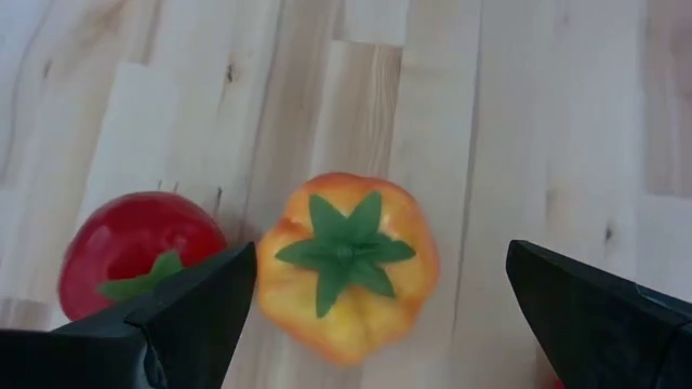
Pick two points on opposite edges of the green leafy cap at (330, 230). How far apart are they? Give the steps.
Real size ≈ 4.0 cm
Edges: (310, 196), (365, 287)
Size in the image = √((365 − 310)² + (287 − 196)²) = 106 px
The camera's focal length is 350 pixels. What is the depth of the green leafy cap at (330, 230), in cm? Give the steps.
Depth = focal length × real size ÷ size in the image = 350 × 4.0 ÷ 106 = 13.2 cm
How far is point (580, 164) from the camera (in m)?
0.188
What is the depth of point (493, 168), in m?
0.191
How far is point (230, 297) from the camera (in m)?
0.089
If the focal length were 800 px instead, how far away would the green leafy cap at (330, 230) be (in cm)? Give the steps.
Depth = focal length × real size ÷ size in the image = 800 × 4.0 ÷ 106 = 30.2 cm
